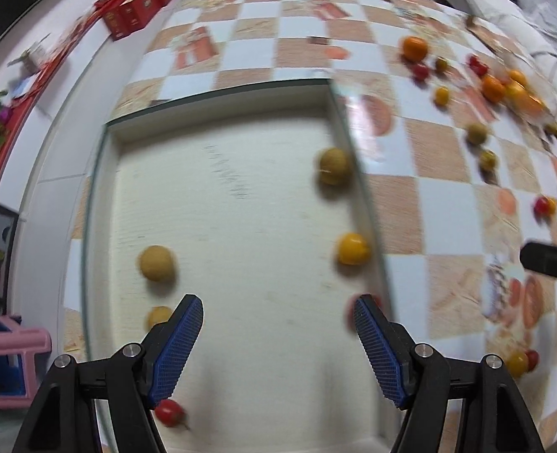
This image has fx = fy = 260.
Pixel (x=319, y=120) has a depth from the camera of 21.2 cm.
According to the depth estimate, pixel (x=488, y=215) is 17.9 cm from the camera.
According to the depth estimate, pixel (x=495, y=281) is 16.2 cm from the camera.
